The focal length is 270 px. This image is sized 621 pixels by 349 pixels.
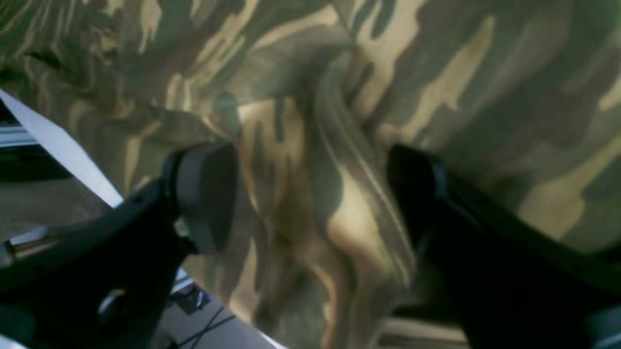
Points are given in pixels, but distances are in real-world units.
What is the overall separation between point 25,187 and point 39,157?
98 mm

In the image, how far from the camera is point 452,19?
0.11 metres

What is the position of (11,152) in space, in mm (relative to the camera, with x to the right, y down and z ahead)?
(-899, -68, 782)

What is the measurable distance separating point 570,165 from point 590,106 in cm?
2.9

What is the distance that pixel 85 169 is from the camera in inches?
11.68

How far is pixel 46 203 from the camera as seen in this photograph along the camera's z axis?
0.76 metres

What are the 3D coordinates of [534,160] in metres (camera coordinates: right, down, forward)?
(0.071, -0.005, 0.084)

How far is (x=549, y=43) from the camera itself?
9.4 centimetres

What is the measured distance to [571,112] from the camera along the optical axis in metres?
0.09

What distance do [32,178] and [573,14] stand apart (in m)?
1.16

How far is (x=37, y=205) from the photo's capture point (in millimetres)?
751

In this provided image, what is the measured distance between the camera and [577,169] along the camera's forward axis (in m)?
0.08

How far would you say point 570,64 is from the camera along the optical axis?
0.303 feet

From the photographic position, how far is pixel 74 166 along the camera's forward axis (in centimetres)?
31.2

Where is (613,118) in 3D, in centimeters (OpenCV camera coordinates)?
(10.4, -1.9, 8.9)
